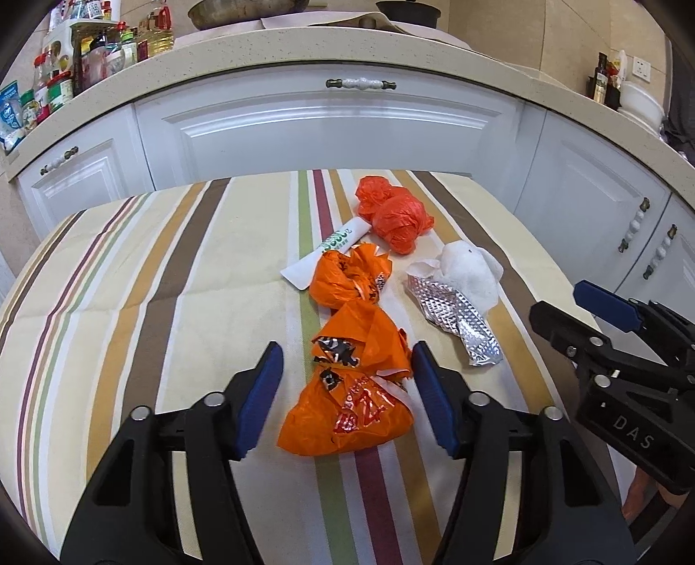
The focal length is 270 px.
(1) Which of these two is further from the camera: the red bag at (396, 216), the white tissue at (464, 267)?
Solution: red bag
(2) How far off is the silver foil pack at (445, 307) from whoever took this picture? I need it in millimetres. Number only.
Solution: 164
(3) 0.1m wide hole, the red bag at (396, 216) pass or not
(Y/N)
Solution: Y
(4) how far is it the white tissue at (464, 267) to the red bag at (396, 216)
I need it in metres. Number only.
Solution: 0.064
